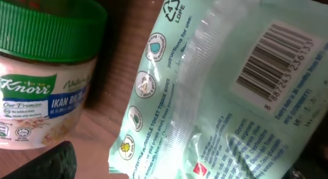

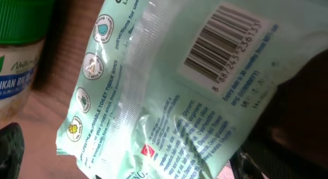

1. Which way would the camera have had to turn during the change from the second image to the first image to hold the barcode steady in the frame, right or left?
Right.
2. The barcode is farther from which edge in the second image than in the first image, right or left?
Right.
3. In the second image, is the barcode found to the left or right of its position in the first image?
Left.
